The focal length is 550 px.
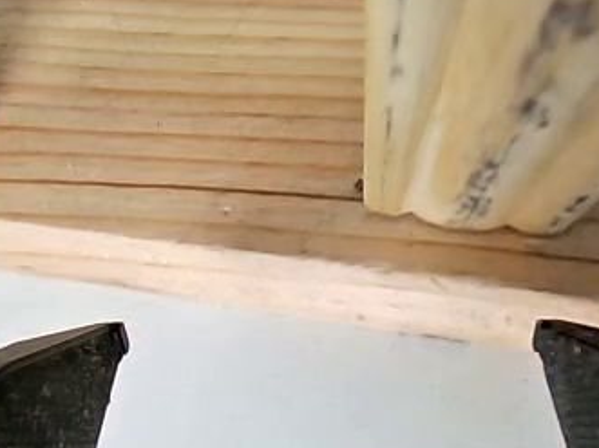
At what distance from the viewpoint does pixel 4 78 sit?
0.541 ft

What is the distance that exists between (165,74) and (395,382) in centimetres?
10.0

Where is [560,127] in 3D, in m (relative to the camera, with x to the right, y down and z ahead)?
(0.037, -0.013, 0.080)

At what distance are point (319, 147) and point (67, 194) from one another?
0.203ft

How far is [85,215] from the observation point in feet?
0.430

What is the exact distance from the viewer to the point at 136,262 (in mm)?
135

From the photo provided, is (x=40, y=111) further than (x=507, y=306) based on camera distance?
Yes

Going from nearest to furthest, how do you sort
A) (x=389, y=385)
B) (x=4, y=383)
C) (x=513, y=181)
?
(x=4, y=383), (x=513, y=181), (x=389, y=385)

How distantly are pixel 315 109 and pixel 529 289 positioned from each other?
6.6 cm

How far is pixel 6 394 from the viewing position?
0.212ft

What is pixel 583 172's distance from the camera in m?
0.091

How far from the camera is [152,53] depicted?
160 millimetres

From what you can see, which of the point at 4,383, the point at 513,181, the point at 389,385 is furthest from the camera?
the point at 389,385

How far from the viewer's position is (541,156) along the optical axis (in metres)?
0.087

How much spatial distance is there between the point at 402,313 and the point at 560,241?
3.6 centimetres

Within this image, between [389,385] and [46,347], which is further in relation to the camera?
[389,385]

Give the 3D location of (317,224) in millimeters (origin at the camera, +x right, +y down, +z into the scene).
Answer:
(4, 0, 118)

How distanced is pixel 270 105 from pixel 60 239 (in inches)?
2.39

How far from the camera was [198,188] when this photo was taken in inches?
5.12

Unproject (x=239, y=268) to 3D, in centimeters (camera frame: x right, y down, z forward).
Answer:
(-1.4, 1.0, 12.4)

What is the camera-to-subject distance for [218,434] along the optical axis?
124 mm

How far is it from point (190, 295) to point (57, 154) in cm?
4.9

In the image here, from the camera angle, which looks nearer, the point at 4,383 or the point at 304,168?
the point at 4,383
